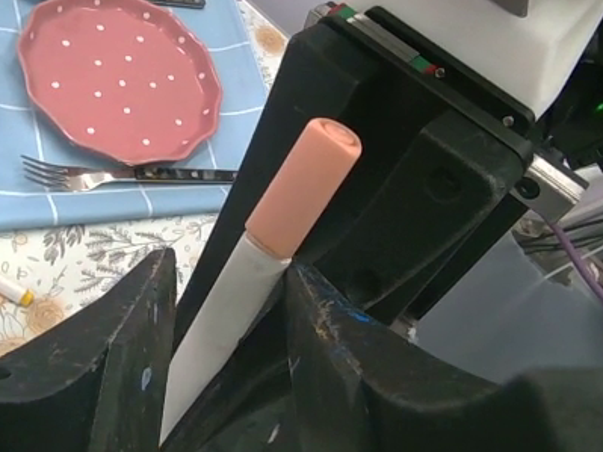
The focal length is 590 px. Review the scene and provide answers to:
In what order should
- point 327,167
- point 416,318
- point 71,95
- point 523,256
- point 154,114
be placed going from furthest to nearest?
1. point 523,256
2. point 154,114
3. point 71,95
4. point 416,318
5. point 327,167

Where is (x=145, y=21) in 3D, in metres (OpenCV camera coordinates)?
(-0.158, -0.208, 0.581)

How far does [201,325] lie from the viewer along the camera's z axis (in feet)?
0.507

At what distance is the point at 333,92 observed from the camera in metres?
0.140

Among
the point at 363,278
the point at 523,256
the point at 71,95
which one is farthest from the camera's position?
the point at 523,256

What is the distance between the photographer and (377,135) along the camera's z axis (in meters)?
0.153

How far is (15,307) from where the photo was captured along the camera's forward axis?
0.419 metres

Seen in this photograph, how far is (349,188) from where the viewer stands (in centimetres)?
16.5

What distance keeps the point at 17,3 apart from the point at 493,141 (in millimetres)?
520

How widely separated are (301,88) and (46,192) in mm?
377

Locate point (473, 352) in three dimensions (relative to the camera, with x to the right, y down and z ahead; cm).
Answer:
(18.5, 13.7, 67.5)

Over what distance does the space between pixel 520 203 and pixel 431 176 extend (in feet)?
0.109

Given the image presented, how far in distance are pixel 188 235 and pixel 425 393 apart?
1.554 ft

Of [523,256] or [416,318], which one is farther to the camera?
[523,256]

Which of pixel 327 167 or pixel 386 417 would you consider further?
pixel 327 167

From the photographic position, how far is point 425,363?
0.274ft

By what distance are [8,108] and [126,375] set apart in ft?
1.482

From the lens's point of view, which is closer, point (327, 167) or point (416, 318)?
point (327, 167)

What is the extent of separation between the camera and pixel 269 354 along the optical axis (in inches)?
6.13

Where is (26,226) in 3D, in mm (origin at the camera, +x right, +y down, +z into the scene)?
(-213, 0, 439)

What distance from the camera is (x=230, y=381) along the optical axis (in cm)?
15.8

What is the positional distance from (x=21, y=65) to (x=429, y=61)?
1.400 ft

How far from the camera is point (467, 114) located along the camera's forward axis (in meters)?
0.137
